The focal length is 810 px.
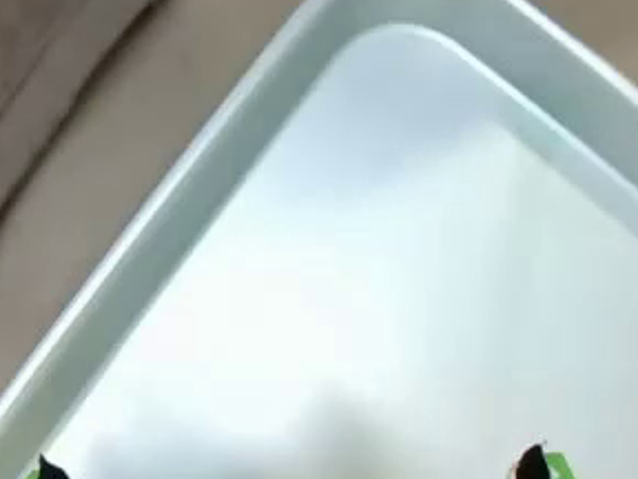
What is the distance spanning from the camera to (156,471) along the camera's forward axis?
0.235 metres

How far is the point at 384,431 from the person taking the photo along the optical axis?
24.0cm

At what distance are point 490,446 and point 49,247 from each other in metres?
0.151

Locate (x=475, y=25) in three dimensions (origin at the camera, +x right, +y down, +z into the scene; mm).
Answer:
(53, -71, 260)

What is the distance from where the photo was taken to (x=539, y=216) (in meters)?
0.252

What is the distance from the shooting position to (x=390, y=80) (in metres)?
0.257

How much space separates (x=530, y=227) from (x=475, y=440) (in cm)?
6.9

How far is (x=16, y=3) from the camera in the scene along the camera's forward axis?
0.815 feet

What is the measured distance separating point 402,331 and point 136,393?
83mm

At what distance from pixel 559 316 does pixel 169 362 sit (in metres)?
0.123

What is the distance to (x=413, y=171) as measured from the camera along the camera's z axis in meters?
0.253

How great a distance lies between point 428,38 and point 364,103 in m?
0.032

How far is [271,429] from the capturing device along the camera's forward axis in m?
0.239

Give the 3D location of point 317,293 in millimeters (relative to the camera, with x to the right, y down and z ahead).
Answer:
(0, 17, 246)

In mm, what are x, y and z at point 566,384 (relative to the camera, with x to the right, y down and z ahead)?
(79, 45, 246)

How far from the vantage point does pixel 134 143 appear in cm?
25.1

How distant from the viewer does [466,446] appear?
0.240 metres

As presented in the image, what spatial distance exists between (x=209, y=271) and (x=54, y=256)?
5.0cm
